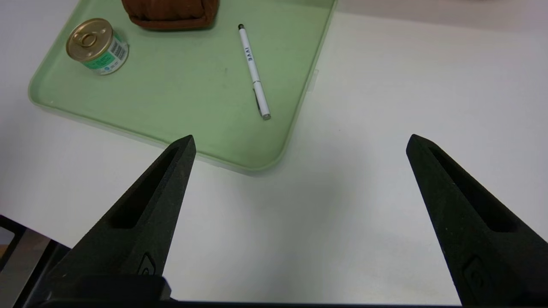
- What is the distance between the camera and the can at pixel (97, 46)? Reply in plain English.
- That's 35 centimetres.
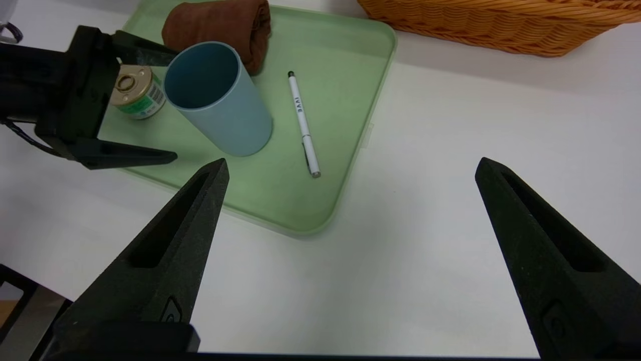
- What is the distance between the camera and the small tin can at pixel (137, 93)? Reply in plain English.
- That's 37 centimetres.
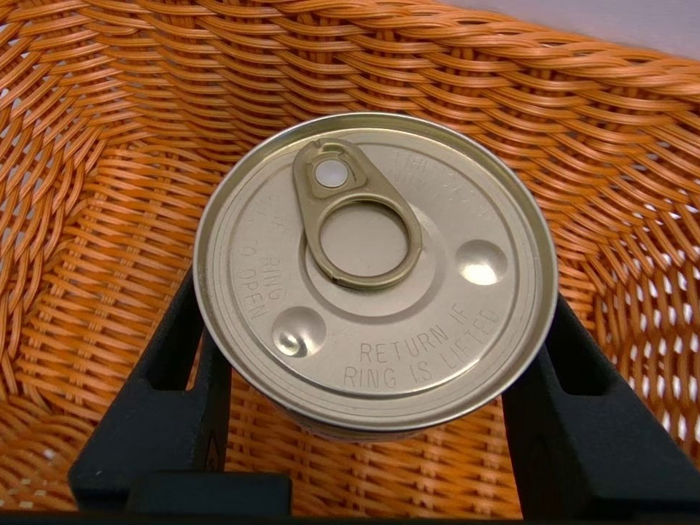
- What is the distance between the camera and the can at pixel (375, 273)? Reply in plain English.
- That's 9 centimetres.
